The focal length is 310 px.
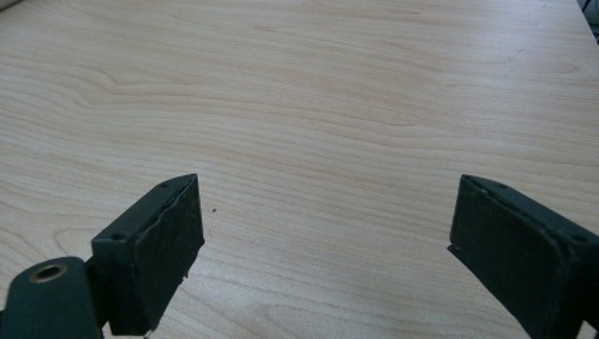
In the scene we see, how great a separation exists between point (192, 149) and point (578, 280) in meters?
0.179

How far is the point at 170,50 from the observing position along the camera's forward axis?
0.862 ft

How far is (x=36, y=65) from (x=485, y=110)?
1.156ft

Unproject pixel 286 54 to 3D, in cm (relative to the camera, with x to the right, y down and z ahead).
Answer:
(-1.0, -9.3, 24.9)

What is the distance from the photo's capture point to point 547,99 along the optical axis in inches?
7.89

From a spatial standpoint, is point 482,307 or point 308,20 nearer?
point 482,307

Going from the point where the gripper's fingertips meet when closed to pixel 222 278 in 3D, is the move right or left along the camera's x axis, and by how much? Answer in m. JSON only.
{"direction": "left", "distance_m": 0.043}

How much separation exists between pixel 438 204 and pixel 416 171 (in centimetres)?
2.2

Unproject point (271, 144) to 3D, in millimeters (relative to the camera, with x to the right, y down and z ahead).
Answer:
(-16, -15, 188)

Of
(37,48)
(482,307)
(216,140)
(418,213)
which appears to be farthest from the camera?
(37,48)

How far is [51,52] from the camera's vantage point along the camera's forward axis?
27.1cm

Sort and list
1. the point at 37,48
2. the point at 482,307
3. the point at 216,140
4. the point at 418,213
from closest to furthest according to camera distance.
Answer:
the point at 482,307, the point at 418,213, the point at 216,140, the point at 37,48

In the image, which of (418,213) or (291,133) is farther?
(291,133)

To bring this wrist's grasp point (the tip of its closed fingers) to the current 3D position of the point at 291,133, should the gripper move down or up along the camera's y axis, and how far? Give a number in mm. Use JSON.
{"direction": "up", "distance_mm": 29}

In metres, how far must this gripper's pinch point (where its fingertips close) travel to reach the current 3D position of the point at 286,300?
0.055

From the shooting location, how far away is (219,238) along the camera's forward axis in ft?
0.494

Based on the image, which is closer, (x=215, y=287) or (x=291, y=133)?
(x=215, y=287)

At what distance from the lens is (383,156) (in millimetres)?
178

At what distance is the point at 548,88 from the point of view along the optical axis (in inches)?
8.15

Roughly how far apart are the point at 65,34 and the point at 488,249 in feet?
1.230

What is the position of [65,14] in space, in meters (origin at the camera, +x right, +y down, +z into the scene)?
(-0.243, -0.161, 0.317)

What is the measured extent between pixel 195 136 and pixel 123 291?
0.145 metres

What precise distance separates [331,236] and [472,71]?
0.557ft

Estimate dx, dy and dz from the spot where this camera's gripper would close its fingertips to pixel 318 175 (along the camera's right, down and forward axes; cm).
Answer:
(0.2, -0.3, 5.9)

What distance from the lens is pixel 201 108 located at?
21.2 cm

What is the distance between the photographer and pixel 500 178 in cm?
16.4

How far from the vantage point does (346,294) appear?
13.1cm
